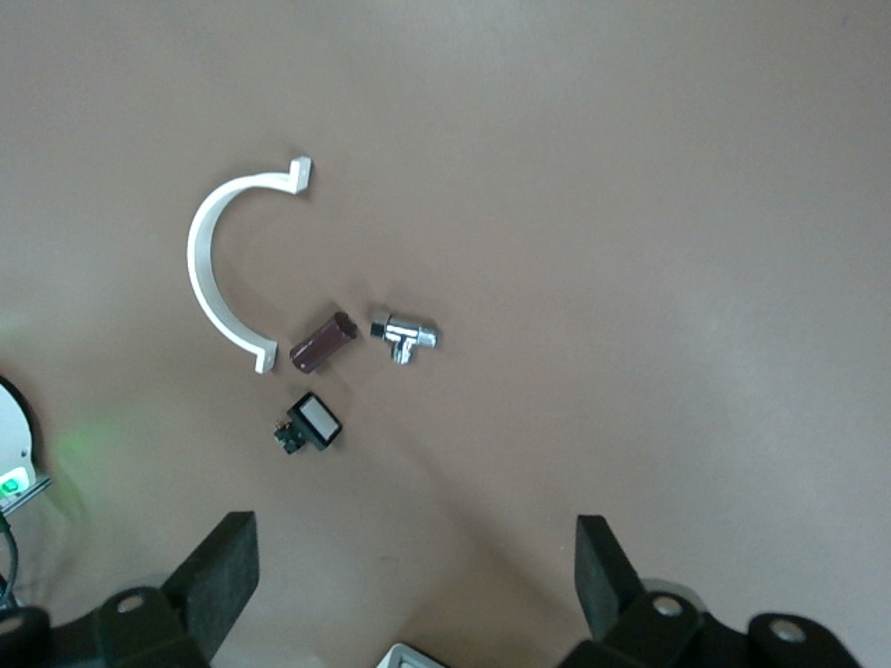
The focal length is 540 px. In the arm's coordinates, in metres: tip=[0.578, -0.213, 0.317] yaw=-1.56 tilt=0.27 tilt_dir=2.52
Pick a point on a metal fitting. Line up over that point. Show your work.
Metal fitting: pixel (407, 334)
Where the gripper would land: (496, 300)
Error right in the picture ≈ -0.077 m
Error up in the picture ≈ -0.027 m
Picture right, in the arm's axes = (cos(yaw), sin(yaw)) = (cos(-1.56), sin(-1.56)) = (0.011, -1.000)
Picture up, in the arm's axes = (-sin(yaw), cos(yaw)) = (1.000, 0.011)
Move = error right * picture right + error up * picture up = -0.077 * (0.011, -1.000) + (-0.027) * (1.000, 0.011) = (-0.028, 0.077) m
Target = tip + move = (0.578, -0.213) + (-0.028, 0.077) = (0.550, -0.136) m
Distance to move = sqrt((-0.028)^2 + 0.077^2) = 0.082 m
Lined up before moving (within 0.02 m)? 0.082 >= 0.02, so no
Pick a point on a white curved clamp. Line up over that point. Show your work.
White curved clamp: pixel (295, 181)
Where the gripper would land: (496, 300)
Error right in the picture ≈ -0.164 m
Error up in the picture ≈ 0.104 m
Picture right, in the arm's axes = (cos(yaw), sin(yaw)) = (cos(-1.56), sin(-1.56)) = (0.011, -1.000)
Picture up, in the arm's axes = (-sin(yaw), cos(yaw)) = (1.000, 0.011)
Move = error right * picture right + error up * picture up = -0.164 * (0.011, -1.000) + 0.104 * (1.000, 0.011) = (0.102, 0.165) m
Target = tip + move = (0.578, -0.213) + (0.102, 0.165) = (0.680, -0.048) m
Distance to move = sqrt(0.102^2 + 0.165^2) = 0.194 m
Lined up before moving (within 0.02 m)? 0.194 >= 0.02, so no
